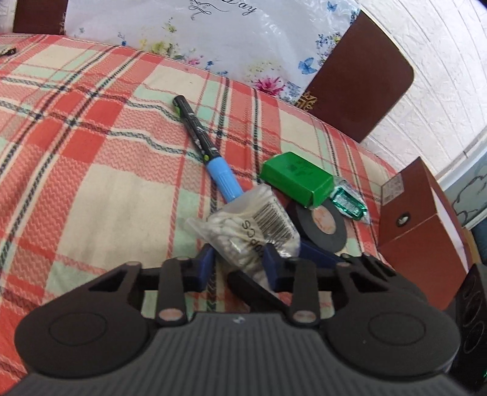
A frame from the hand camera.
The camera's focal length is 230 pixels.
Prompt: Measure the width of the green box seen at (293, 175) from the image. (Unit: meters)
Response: 0.073 m

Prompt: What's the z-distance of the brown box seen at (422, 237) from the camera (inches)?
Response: 8.6 in

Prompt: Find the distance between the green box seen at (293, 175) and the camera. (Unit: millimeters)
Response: 215 mm

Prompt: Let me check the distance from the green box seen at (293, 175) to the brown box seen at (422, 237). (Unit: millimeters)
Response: 199 mm

